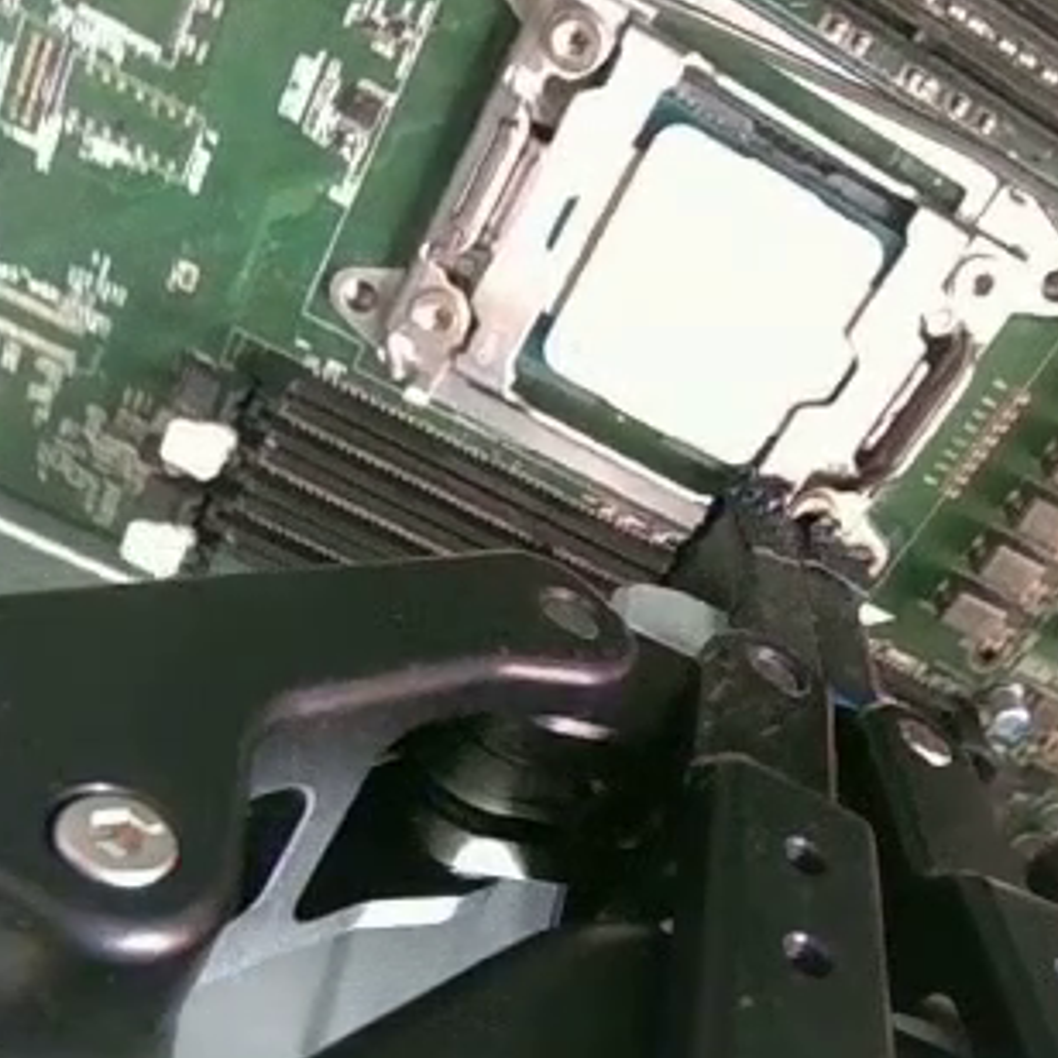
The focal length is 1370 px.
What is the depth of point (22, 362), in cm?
22.2
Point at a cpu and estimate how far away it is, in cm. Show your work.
Location: (705, 279)
Endpoints: (655, 426), (788, 178)
Span in the image = √((788 − 655)² + (426 − 178)²) = 281 px
Physical span ≈ 4.3 cm
Depth = focal length × physical span / span in the image = 1370 × 4.3 / 281 = 21.0 cm
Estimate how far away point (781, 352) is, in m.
0.21
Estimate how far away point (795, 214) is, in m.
0.20
